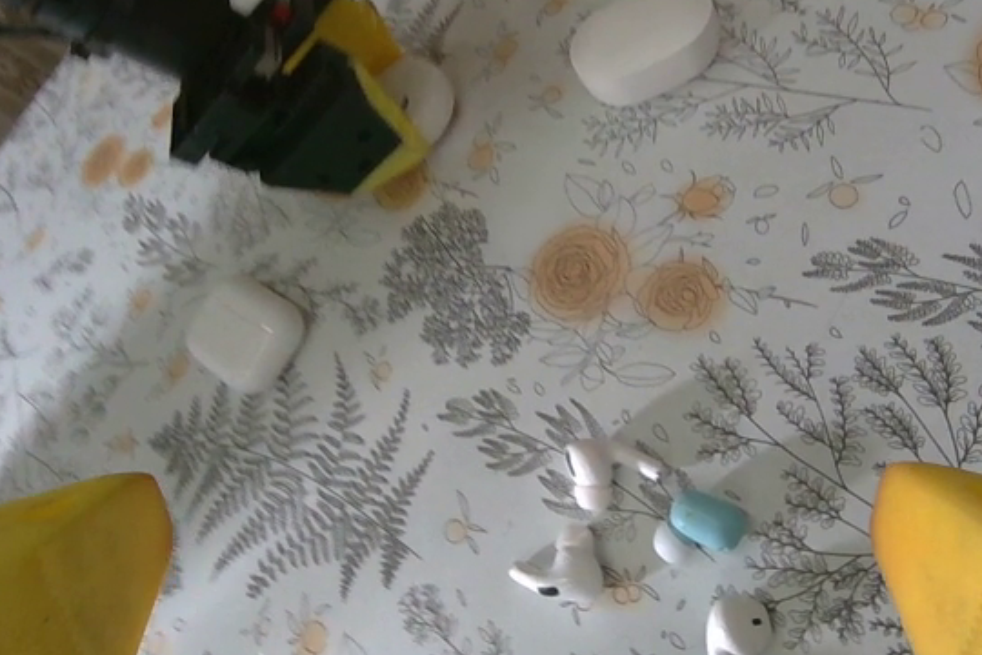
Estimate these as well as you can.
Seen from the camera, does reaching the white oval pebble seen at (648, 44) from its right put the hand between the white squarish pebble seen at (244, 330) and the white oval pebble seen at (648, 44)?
no
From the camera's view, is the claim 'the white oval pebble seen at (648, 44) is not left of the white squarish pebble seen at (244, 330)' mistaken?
no
